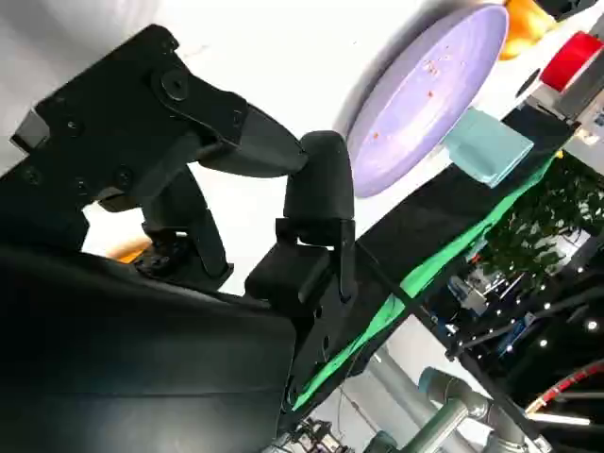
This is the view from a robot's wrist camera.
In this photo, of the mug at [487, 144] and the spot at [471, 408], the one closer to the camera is the mug at [487, 144].
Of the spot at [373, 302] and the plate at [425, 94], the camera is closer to the plate at [425, 94].
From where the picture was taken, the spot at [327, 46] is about twenty-one centimetres away.
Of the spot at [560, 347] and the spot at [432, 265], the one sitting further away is the spot at [560, 347].
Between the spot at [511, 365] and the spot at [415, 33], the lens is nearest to the spot at [415, 33].
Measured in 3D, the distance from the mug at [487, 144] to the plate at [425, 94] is eighteen centimetres.
